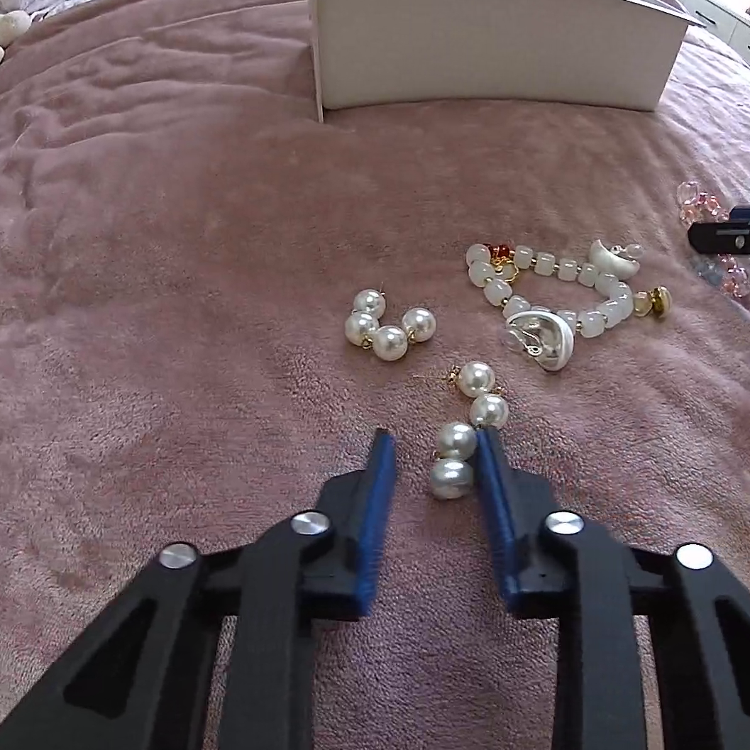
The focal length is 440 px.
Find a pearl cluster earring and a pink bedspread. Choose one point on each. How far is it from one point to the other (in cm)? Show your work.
Pearl cluster earring: pixel (390, 342), depth ≈ 14.1 cm
Pink bedspread: pixel (106, 358), depth ≈ 13.0 cm
Gap across the image ≈ 10.8 cm
Depth gap = 14.1 - 13.0 = 1.1 cm
Distance = √(gap across the image² + depth gap²) = √(10.8² + 1.1²) = 10.9 cm
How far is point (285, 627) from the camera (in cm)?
5.1
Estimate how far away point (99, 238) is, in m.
0.172
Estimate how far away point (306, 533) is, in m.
0.074
